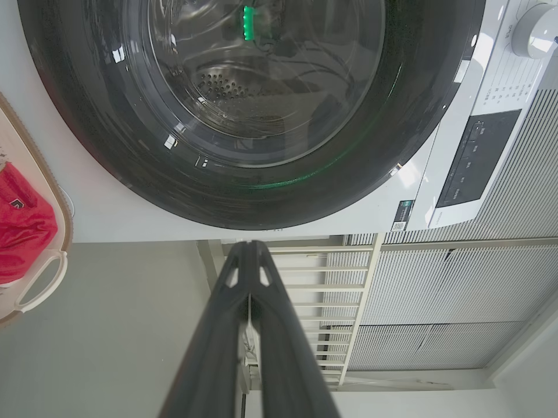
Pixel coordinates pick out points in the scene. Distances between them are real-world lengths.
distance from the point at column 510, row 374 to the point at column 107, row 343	3.3 m
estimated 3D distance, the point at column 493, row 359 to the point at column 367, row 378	1.2 m
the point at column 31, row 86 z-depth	0.3 m
